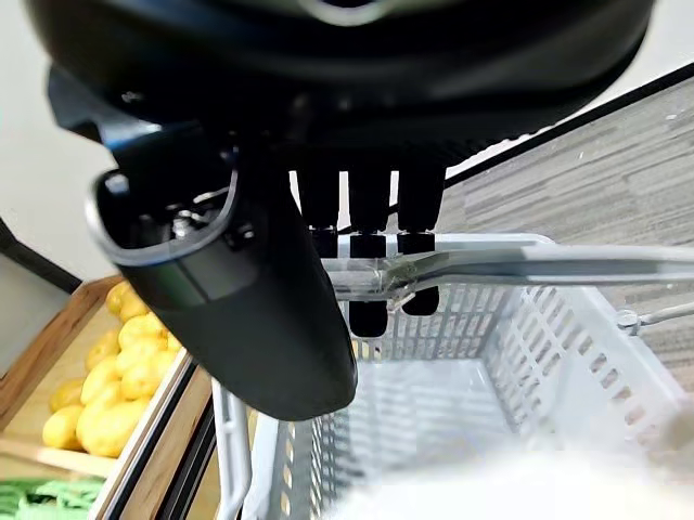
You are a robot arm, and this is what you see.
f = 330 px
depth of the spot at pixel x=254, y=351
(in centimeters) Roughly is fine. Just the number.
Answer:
6
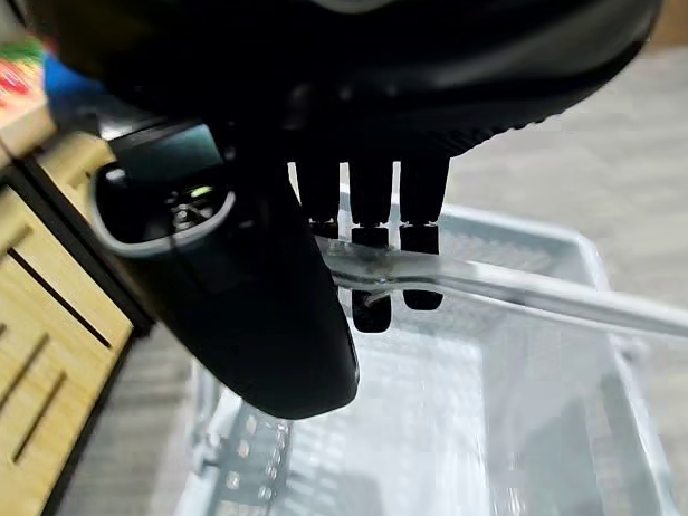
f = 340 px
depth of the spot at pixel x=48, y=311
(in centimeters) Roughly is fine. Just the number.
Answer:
76
